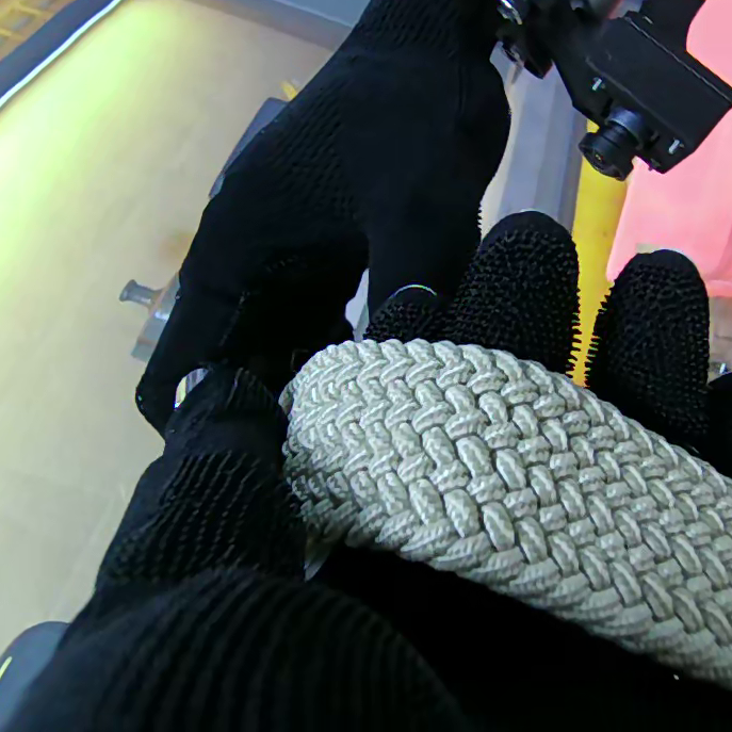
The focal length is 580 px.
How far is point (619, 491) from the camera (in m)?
0.073
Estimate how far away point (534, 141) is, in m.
0.716
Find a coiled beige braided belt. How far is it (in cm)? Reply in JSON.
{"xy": [469, 467], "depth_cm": 7.3}
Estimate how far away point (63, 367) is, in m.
0.442
